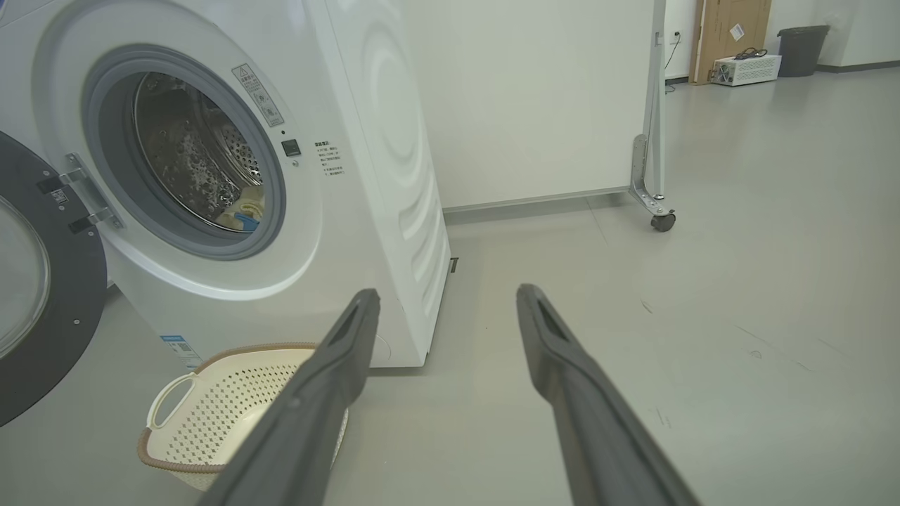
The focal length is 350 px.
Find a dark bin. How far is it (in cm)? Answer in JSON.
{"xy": [800, 50], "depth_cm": 215.2}
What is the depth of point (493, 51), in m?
0.929
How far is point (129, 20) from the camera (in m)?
0.422
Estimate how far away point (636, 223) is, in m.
1.056
